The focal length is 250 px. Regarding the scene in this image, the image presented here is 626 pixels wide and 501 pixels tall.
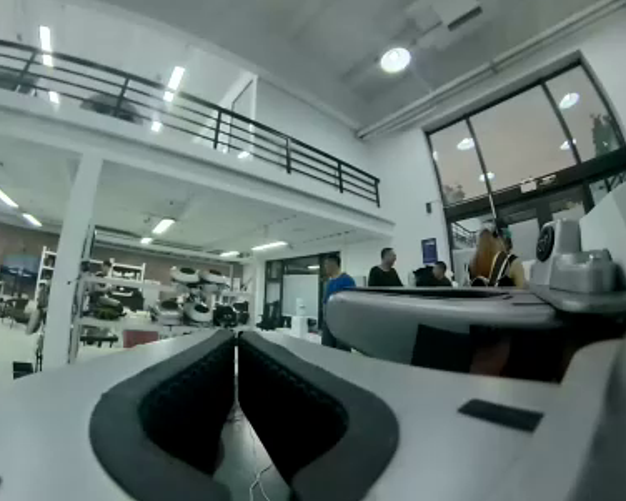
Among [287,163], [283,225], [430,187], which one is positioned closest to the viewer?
[287,163]

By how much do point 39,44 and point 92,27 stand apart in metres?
1.117

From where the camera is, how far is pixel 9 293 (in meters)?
3.095

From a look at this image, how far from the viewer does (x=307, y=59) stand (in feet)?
12.949

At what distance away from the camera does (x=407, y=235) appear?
5.175 meters

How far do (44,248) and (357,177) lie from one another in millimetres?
7407

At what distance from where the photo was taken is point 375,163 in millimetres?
5772

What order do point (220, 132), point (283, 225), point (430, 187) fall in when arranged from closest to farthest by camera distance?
point (220, 132) < point (283, 225) < point (430, 187)

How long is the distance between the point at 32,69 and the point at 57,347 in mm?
3220

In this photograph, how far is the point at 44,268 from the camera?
152.44 inches

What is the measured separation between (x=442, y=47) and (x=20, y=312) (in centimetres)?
999.8

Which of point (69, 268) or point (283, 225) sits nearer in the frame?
point (69, 268)

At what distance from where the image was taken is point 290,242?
5478mm

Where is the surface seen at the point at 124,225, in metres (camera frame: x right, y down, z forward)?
(-3.549, -0.369, 3.858)

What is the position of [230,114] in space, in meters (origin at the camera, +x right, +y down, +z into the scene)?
(-1.097, -1.950, 3.089)

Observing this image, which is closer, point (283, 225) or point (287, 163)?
point (287, 163)

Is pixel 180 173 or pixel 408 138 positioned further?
pixel 408 138

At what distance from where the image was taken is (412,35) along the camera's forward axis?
3607mm

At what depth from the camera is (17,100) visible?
3.392 ft

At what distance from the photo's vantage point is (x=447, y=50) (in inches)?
151.49

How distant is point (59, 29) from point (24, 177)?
2.691 metres

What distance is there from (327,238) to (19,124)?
531.6cm

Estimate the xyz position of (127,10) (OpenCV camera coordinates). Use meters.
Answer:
(-2.496, -3.546, 1.941)
